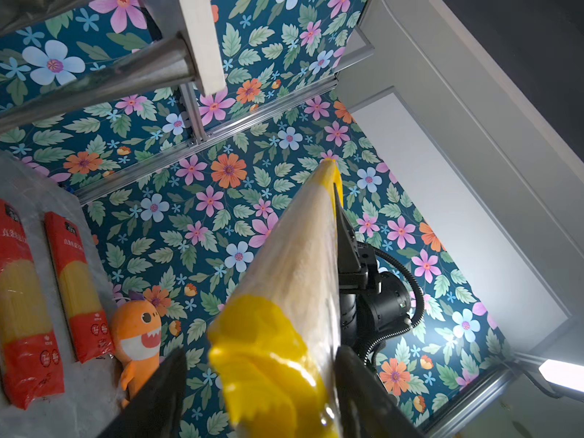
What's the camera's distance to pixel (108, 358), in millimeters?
Around 454 mm.
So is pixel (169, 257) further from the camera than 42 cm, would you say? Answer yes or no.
Yes.
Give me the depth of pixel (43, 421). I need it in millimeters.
Around 279 mm.
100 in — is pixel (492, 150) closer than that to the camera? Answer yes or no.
Yes.
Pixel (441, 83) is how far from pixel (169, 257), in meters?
Around 1.929 m.
